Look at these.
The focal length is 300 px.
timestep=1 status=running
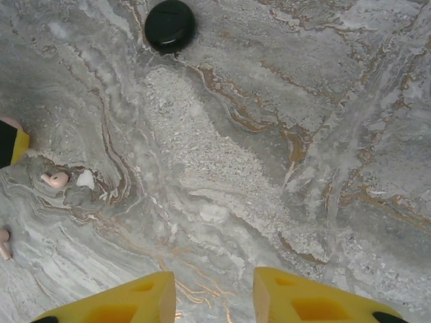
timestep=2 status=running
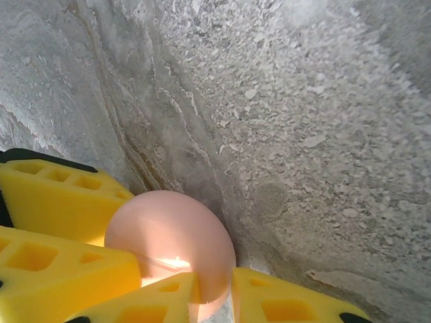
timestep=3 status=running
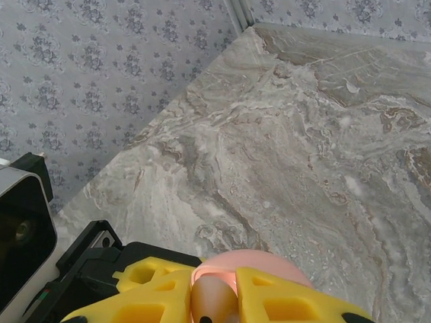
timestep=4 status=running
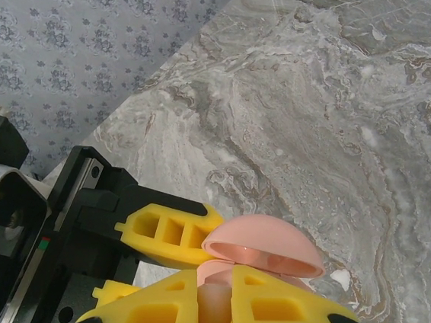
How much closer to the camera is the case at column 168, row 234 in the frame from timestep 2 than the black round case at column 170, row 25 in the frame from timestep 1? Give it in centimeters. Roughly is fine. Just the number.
17

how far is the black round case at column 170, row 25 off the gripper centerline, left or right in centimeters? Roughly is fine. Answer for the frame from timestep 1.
4 to the left

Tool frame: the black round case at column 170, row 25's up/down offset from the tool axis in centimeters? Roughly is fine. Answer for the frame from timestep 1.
8 up

